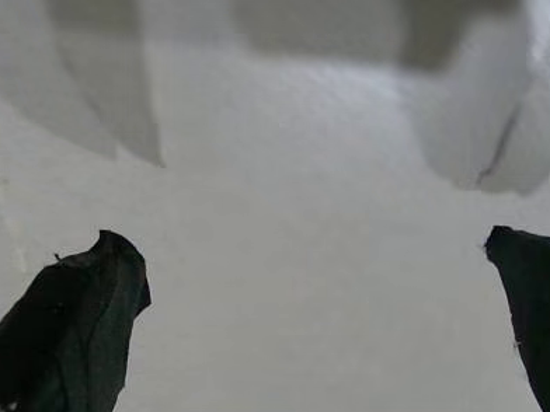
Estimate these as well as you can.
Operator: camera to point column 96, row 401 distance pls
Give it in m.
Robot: 0.080 m
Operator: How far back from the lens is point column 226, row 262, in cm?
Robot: 15.9 cm
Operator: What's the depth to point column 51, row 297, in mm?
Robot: 77 mm
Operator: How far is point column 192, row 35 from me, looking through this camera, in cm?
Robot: 11.4 cm
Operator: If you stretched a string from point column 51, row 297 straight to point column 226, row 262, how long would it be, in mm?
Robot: 84 mm
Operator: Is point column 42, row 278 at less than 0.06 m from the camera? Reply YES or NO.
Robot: NO
